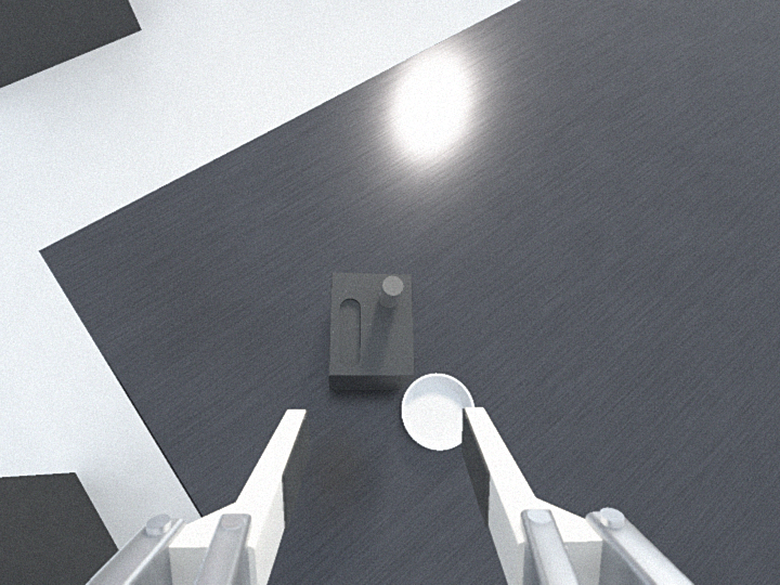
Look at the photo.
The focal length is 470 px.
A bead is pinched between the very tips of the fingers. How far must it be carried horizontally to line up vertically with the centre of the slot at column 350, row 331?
74 mm

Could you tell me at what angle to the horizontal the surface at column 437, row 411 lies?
0 deg

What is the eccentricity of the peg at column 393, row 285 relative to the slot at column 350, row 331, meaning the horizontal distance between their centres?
37 mm

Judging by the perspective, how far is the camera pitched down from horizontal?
70 deg

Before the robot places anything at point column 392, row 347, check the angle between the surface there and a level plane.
0 deg

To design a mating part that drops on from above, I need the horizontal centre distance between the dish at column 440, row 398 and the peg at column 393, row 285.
87 mm

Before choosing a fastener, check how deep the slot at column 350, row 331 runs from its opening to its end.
3 mm

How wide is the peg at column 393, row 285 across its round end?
14 mm

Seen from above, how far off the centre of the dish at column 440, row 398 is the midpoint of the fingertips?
71 mm

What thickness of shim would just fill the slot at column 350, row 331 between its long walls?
15 mm

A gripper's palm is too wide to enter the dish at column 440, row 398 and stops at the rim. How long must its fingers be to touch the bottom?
9 mm

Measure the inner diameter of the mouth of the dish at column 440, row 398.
57 mm

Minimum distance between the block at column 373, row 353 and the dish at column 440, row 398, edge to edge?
4 mm

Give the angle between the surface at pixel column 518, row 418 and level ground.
0 deg

